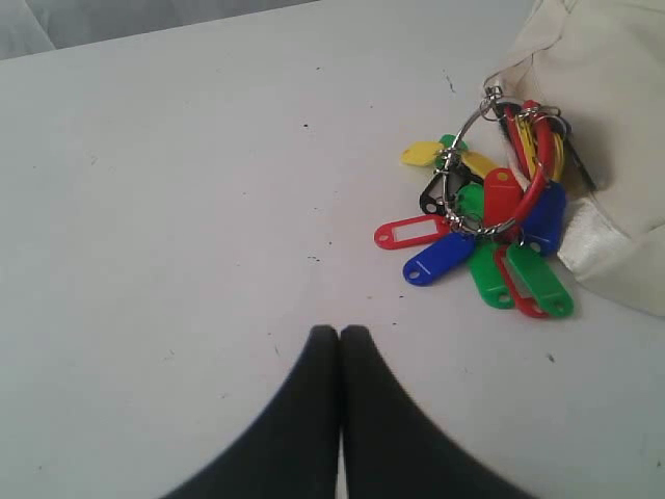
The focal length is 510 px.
nearer the camera? the point at column 384, row 26 or the point at column 356, row 324
Tell me briefly. Answer: the point at column 356, row 324
nearer the camera? the point at column 584, row 217 or the point at column 212, row 125
Tell me briefly. Answer: the point at column 584, row 217
What is the distance between the point at column 432, row 315 and the point at column 212, row 125, measured point to point? A rough figure will do. Tell me briefly. Answer: 11 inches
